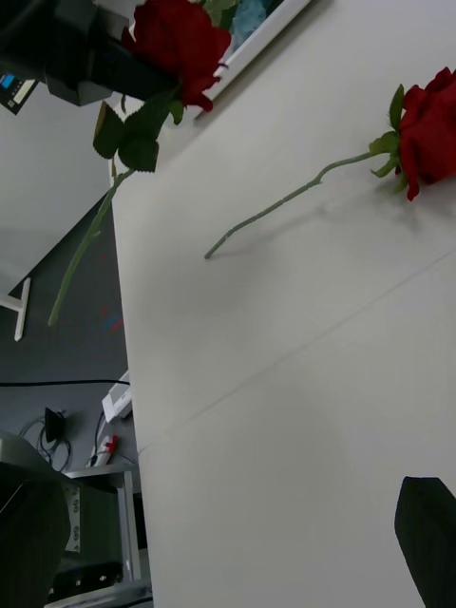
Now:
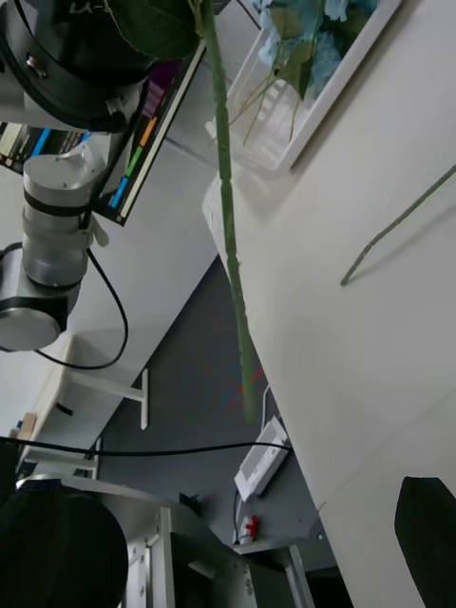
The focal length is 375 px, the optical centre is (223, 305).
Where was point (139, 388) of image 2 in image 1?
[17, 297]
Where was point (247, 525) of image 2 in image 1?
[107, 443]
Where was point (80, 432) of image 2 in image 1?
out of view
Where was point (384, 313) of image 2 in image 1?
[229, 296]
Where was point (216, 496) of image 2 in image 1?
[82, 414]
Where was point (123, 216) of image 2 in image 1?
[16, 101]
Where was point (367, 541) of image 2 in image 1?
[167, 483]
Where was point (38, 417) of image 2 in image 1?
out of view
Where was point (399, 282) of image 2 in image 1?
[248, 271]
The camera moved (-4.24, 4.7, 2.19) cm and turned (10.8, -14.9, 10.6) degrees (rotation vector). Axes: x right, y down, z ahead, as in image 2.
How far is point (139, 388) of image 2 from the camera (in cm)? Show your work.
In image 1: (17, 297)
Lens distortion: small
Without the rotation = (17, 297) rotated by (-10.8, 14.9, -10.6) degrees = (135, 392)
Disparity in x = 135 - 139 = -4 px, too small to triangulate
Depth: about 330.6 cm
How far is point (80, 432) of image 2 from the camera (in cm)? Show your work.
In image 1: out of view, so can't triangulate
Depth: about 354.4 cm
